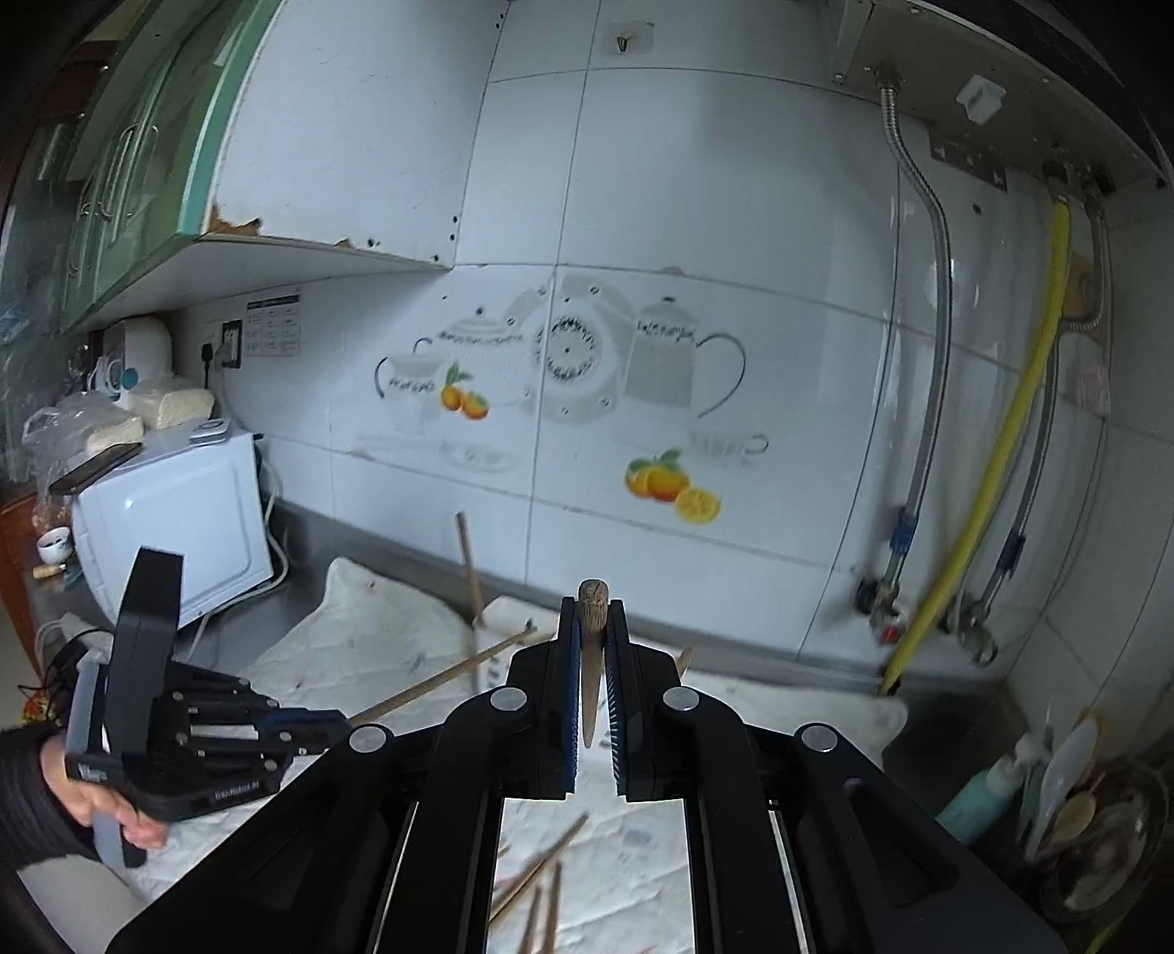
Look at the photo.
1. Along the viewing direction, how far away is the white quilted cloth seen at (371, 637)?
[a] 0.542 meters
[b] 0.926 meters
a
